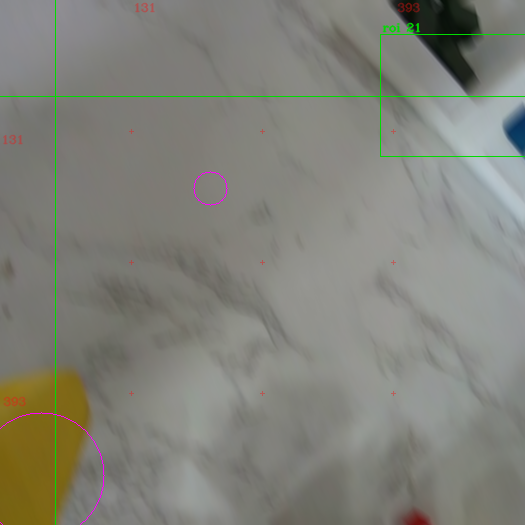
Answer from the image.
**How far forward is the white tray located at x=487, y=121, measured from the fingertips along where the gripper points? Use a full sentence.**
The forward distance from the fingertips along the gripper's pointing direction to the white tray located at x=487, y=121 is 9.2 in.

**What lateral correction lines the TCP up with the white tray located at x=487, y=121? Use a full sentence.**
The horizontal offset in the image from the tool tip to the white tray located at x=487, y=121 is 4.1 in to the right.

